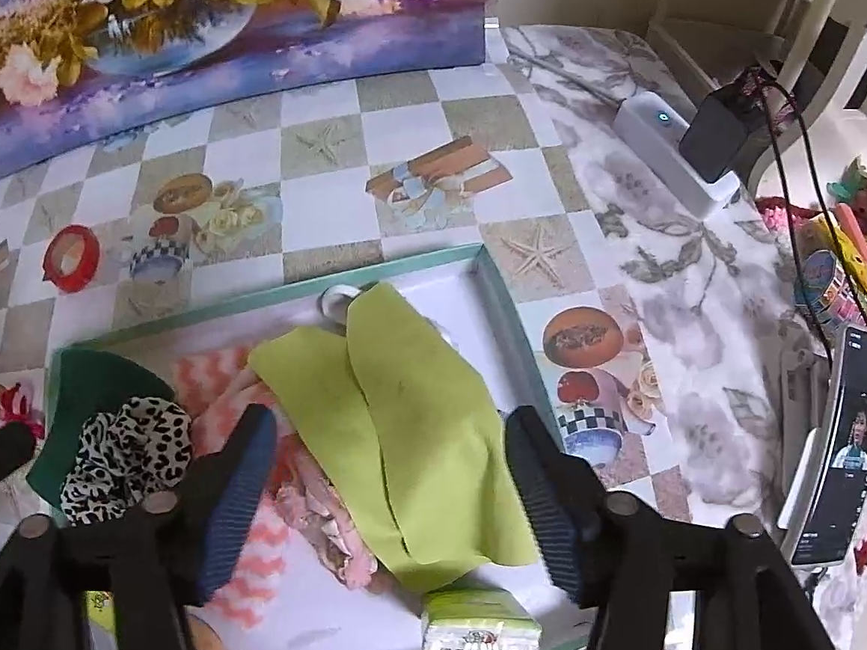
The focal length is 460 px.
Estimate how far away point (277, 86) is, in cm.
37.7
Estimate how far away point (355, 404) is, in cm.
20.6
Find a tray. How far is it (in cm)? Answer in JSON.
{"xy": [330, 646], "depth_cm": 18.9}
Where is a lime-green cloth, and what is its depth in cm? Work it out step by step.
Position in the image: (396, 417)
Opposite edges: (338, 491), (488, 393)
Size in pixels = sqrt((488 - 338)^2 + (491 - 393)^2) = 179 px
Physical size ≈ 7.4 cm
Distance = focal length * physical size / size in pixels = 460 * 7.4 / 179 = 19.0 cm
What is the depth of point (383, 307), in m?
0.237
